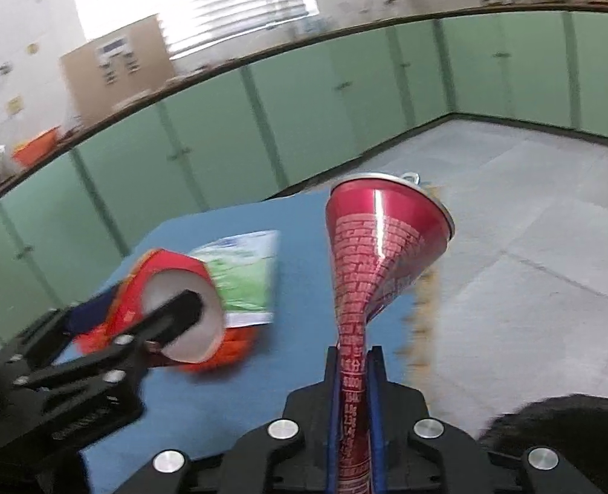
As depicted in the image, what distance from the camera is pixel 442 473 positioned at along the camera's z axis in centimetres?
6.5

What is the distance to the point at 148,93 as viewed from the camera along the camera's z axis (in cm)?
162.5

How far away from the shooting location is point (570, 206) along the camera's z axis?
3.820 ft

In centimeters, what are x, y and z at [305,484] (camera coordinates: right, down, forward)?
(-0.1, 5.2, 7.0)

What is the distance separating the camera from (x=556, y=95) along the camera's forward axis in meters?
1.583

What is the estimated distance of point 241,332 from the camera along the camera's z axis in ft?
1.129

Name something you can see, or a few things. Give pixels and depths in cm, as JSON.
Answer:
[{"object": "crushed red drink can", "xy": [371, 273], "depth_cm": 12.0}, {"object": "black bag", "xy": [595, 455], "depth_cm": 33.1}]

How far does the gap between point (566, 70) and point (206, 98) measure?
184.8 centimetres

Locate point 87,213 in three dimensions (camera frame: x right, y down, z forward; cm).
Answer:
(-99.0, -15.8, 148.1)

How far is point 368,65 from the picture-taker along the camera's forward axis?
1.911 meters

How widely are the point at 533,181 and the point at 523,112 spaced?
761 mm

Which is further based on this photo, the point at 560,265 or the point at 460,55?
the point at 460,55

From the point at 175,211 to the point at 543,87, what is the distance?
2.070m

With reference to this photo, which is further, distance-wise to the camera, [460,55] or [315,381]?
[460,55]

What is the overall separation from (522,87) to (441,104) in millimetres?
620

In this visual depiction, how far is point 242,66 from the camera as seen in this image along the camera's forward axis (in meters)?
1.607

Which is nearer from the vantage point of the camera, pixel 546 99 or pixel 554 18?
pixel 554 18

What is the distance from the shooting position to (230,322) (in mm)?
332
